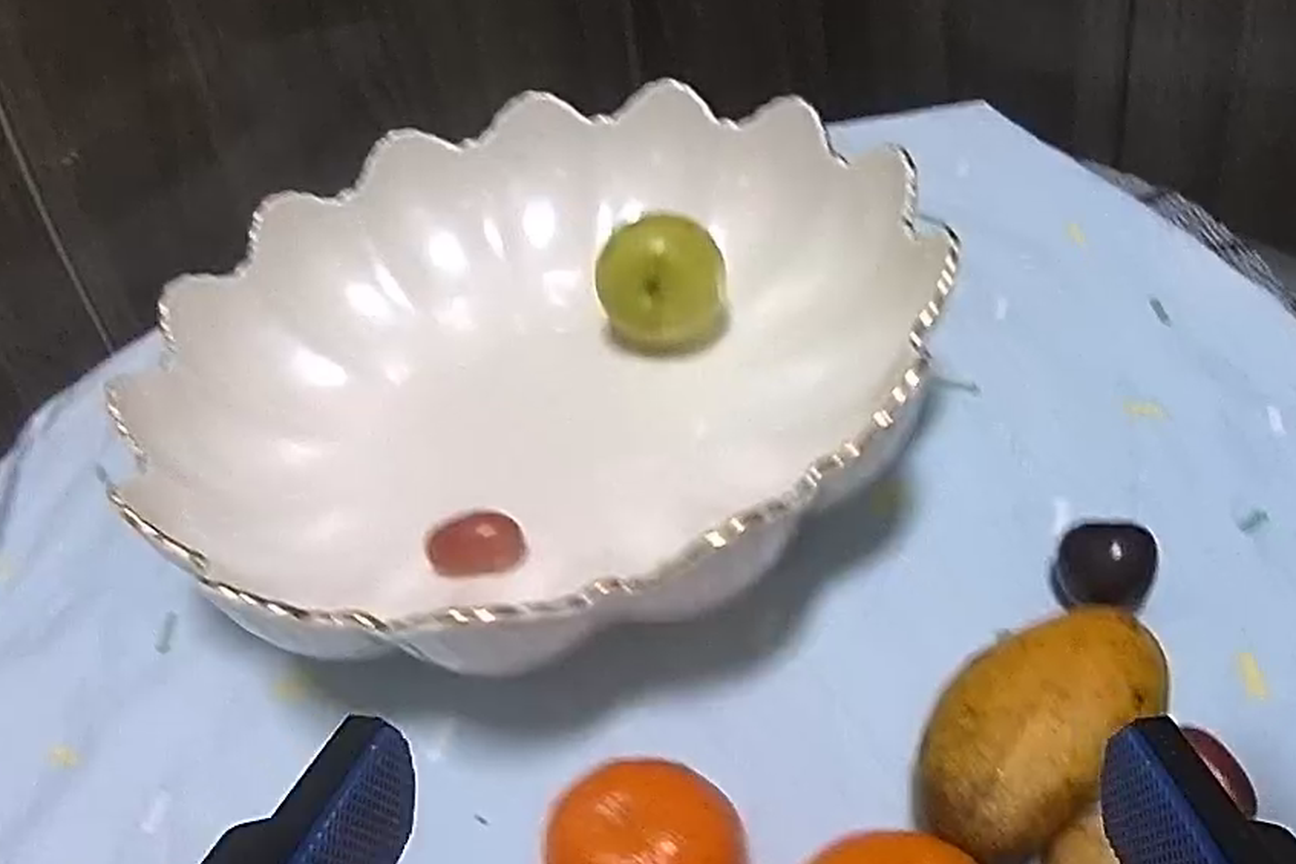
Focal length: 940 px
Determine if the green round fruit seen at (661,267) sits right or left of the white scalloped bowl seen at (405,357) in the picture.
right

Would the green round fruit seen at (661,267) turn out narrow enough for fingers spreading to 100 mm?
Yes

